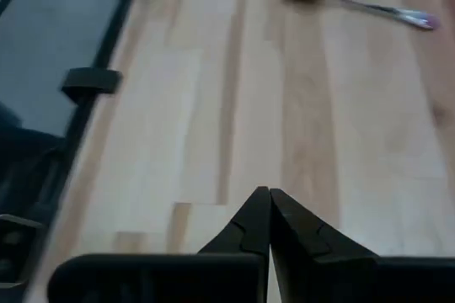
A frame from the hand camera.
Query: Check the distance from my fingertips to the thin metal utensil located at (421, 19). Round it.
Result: roughly 0.30 m
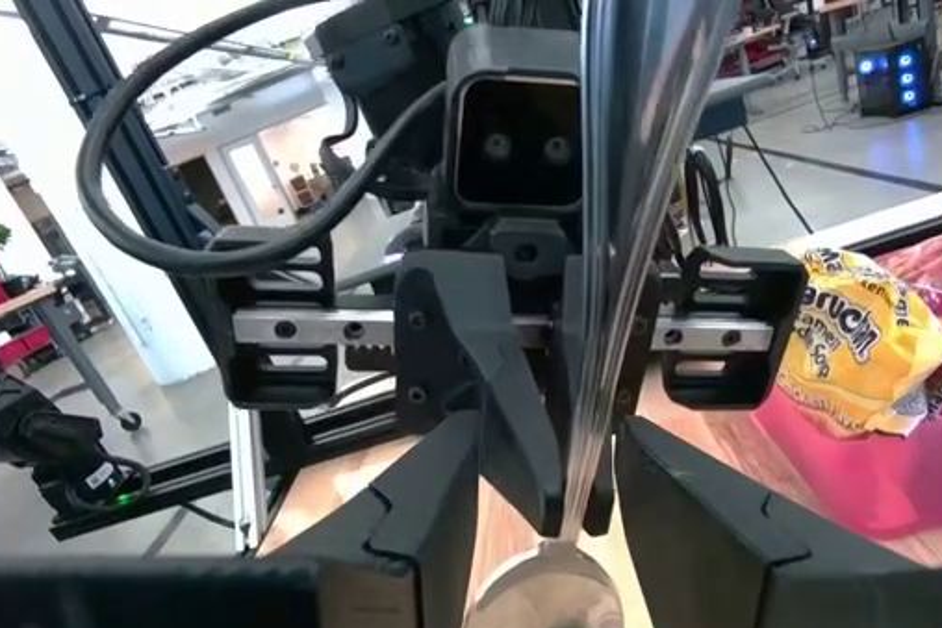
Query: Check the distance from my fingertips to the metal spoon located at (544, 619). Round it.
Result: roughly 0.04 m
